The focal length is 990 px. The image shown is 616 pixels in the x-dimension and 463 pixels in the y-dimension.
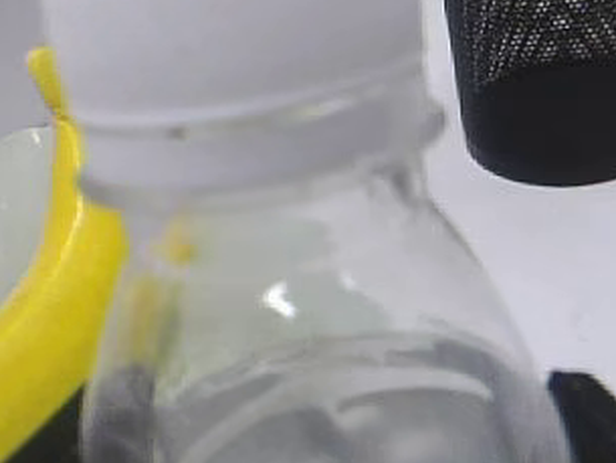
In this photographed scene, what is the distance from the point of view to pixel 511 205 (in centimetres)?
33.3

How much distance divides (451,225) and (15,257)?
0.469ft

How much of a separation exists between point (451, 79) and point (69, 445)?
1.113 feet

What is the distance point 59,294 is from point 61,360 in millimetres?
19

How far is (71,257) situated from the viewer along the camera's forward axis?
0.934 feet

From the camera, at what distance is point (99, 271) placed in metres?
0.285

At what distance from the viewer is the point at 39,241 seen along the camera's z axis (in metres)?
0.321

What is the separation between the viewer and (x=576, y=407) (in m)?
0.106

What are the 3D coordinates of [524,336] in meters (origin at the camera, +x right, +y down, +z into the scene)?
(0.061, 0.029, 0.280)

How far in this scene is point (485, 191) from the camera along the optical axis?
1.127 feet

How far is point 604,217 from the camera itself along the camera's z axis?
316 mm

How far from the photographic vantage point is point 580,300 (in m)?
0.287

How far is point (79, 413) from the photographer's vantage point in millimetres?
105

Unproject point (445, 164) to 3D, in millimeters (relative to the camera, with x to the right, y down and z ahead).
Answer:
(50, -25, 363)

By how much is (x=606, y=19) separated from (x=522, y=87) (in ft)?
0.112

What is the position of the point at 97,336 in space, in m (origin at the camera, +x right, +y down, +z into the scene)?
(-0.059, 0.029, 0.283)
